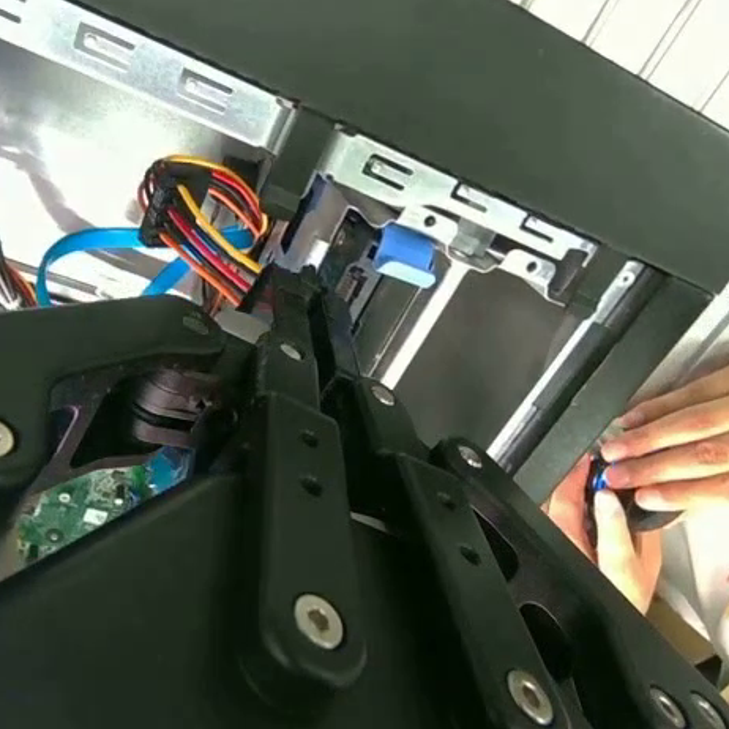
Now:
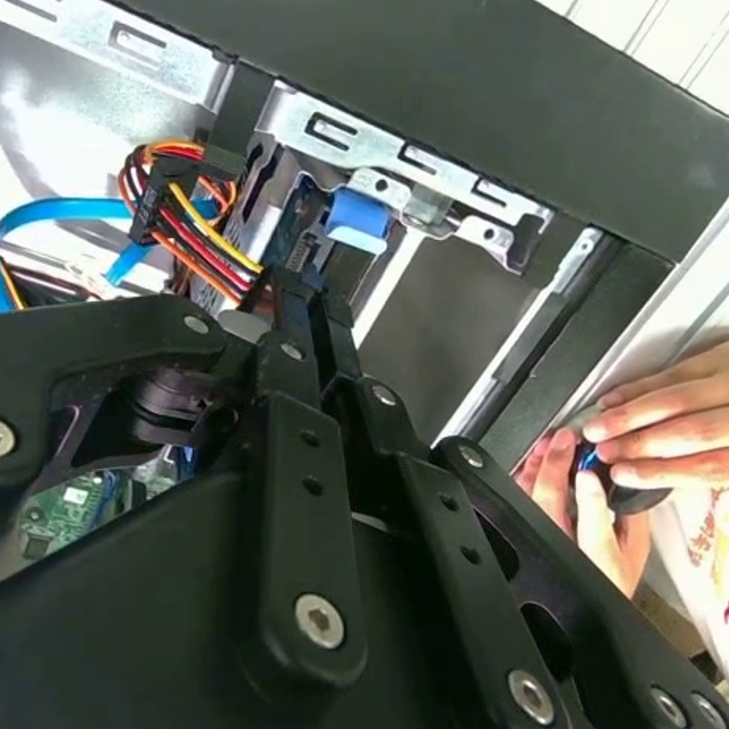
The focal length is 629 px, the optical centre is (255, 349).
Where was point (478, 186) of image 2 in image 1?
[527, 223]
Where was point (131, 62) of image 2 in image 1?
[198, 107]
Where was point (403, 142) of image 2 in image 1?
[455, 182]
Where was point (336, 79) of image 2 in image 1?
[396, 123]
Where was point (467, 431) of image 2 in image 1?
[508, 457]
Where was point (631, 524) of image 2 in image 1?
[646, 541]
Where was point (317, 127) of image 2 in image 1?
[375, 168]
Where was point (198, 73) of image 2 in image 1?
[261, 117]
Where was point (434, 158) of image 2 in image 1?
[485, 196]
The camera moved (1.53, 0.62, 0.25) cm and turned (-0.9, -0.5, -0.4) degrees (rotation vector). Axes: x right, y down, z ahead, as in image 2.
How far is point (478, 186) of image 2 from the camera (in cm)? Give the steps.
Match in image 1: (527, 223)
Lens distortion: small
Corrected for the turn = (527, 223) rotated by (0.9, 0.5, 0.4) degrees = (535, 214)
Shift in x = 535 − 478 = 57 px
Pixels from centre = 535 − 255 = 280 px
Depth = (focal length × move right − pixels from centre × move ahead) / shift = (629 × 1.53 − 280 × 0.25) / 57 = (962.37 − 70) / 57 = 892.37 / 57 = 15.7 cm
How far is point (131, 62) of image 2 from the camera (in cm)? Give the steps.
Match in image 1: (198, 107)
Lens distortion: small
Corrected for the turn = (198, 107) rotated by (0.9, 0.5, 0.4) degrees = (205, 95)
Shift in x = 205 − 131 = 74 px
Pixels from centre = 205 − 255 = -50 px
Depth = (focal length × move right − pixels from centre × move ahead) / shift = (629 × 1.53 − (-50) × 0.25) / 74 = (962.37 − (-12.5)) / 74 = 974.87 / 74 = 13.2 cm
